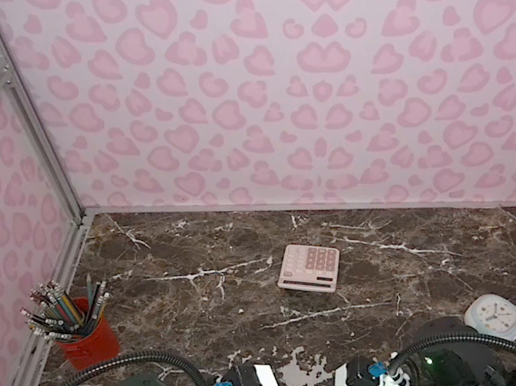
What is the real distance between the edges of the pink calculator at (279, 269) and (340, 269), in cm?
13.0
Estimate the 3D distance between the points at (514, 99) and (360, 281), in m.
0.493
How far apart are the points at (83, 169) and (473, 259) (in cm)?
91.2
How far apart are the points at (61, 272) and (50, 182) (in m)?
0.206
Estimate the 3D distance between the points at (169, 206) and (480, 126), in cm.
74.6
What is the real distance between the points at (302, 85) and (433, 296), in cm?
51.0
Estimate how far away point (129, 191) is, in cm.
124.1
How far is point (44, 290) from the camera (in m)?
0.859
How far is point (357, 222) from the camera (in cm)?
120.3
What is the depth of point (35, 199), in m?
1.120
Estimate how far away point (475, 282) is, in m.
1.094
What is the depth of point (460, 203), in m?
1.253
